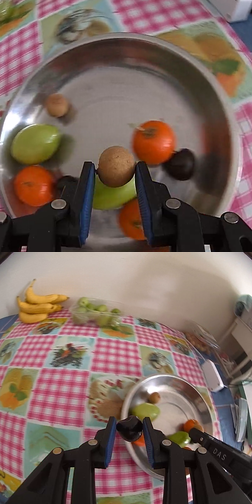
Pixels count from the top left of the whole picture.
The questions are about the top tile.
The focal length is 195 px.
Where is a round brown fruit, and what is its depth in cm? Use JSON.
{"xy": [116, 167], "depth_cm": 11.3}
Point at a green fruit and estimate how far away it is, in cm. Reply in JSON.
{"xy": [36, 144], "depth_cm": 17.5}
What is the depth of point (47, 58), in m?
0.20
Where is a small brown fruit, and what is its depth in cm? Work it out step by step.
Location: (57, 105)
Edge pixels: (48, 96), (66, 114)
Size in pixels = √((66 − 48)² + (114 − 96)²) = 25 px
Actual size ≈ 2.7 cm
Distance = focal length × actual size ÷ size in pixels = 195 × 2.7 ÷ 25 = 21.1 cm
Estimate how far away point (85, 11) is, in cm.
26.5
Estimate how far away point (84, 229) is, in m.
0.07
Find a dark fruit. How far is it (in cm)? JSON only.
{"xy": [180, 163], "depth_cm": 15.1}
